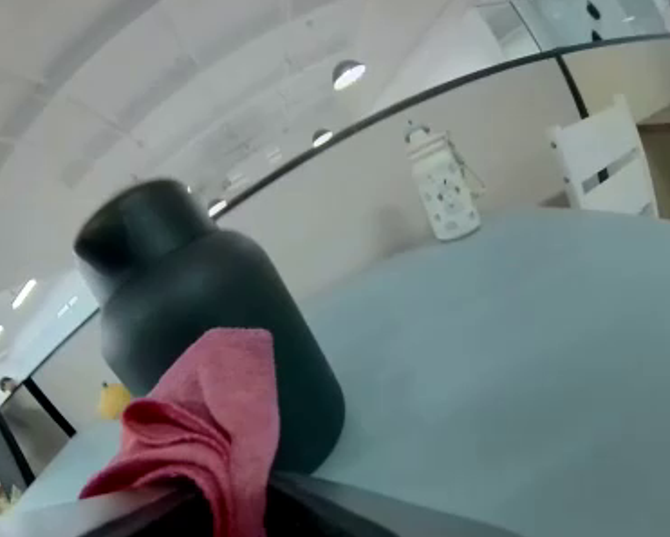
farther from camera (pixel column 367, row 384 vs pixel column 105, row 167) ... Pixel column 105, row 167.
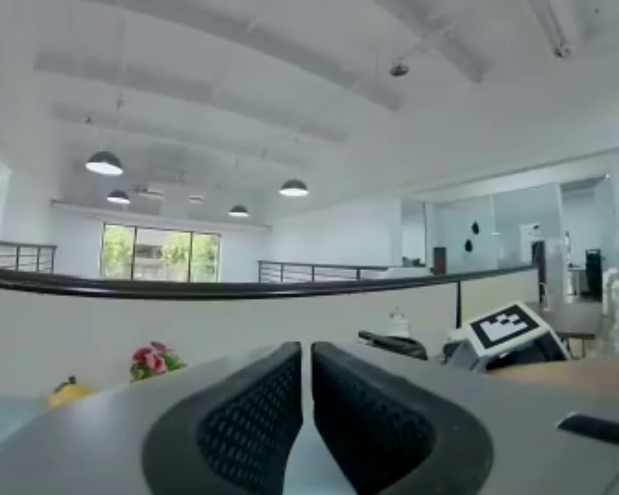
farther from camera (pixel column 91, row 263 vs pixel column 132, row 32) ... Pixel column 91, row 263.
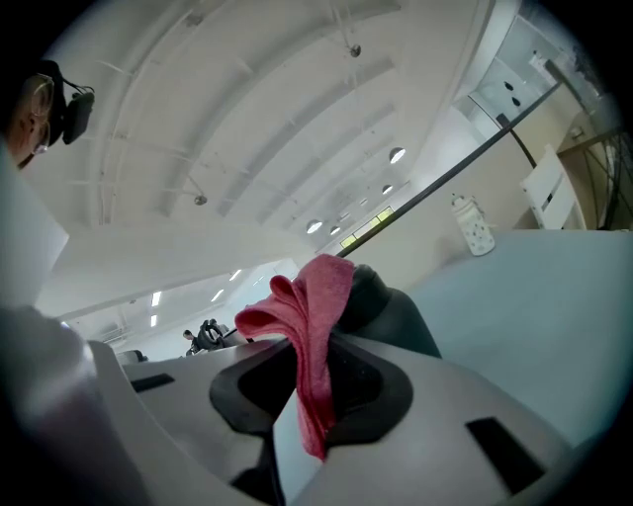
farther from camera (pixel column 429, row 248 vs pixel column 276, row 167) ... Pixel column 276, row 167.
